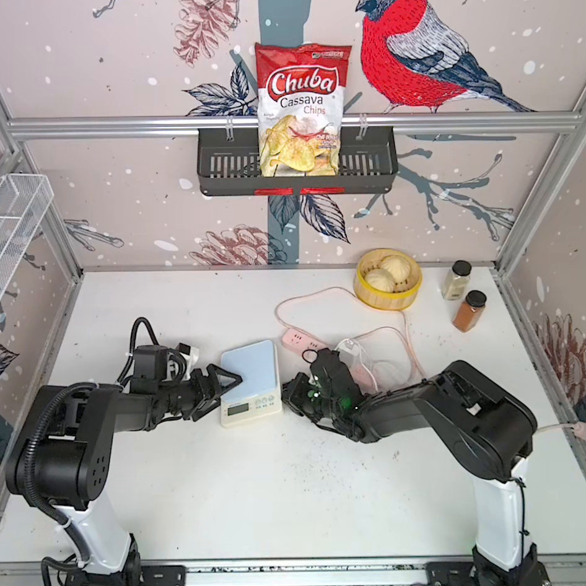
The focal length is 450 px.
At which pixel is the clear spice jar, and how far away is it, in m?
(454, 288), 1.123 m
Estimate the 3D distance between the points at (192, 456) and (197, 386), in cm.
16.6
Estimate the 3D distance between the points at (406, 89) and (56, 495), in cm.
94.5
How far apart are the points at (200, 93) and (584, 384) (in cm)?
102.9
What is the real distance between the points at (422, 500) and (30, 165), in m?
1.082
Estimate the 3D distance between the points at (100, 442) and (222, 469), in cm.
45.4
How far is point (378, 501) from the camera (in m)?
0.844
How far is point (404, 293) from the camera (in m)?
1.111
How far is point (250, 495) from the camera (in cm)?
84.7
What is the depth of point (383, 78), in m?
0.921
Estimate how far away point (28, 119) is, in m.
0.935
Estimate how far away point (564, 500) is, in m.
0.837
